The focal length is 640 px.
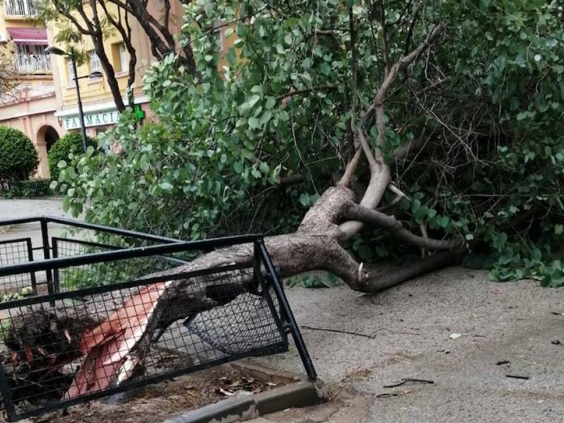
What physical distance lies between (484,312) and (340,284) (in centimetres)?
200

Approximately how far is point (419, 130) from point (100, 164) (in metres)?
3.98

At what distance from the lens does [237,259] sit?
187 inches

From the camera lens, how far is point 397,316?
6205 mm

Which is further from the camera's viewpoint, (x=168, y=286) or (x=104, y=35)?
(x=104, y=35)

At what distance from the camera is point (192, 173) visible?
24.0ft

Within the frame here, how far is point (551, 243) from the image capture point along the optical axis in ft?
24.8

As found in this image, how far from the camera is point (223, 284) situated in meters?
4.52

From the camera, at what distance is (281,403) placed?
13.3 ft

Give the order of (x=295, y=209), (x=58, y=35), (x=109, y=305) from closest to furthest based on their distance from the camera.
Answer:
(x=109, y=305) → (x=295, y=209) → (x=58, y=35)

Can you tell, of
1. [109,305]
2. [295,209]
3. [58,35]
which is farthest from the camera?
[58,35]

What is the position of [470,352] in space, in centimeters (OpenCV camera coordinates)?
(149, 112, 500)

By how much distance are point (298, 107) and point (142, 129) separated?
1.85 metres

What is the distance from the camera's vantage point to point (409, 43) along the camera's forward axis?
7463 millimetres

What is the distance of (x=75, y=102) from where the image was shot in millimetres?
32136

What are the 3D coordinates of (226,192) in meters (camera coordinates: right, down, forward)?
(-0.64, -0.22, 7.36)

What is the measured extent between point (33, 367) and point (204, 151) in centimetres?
374

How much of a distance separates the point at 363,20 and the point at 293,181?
82.6 inches

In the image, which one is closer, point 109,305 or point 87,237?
point 109,305

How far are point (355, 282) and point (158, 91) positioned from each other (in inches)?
139

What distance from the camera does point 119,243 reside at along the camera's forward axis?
7.45 meters

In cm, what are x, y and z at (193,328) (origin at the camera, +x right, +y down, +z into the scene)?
(-69, 92, 495)

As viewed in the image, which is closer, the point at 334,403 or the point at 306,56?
the point at 334,403
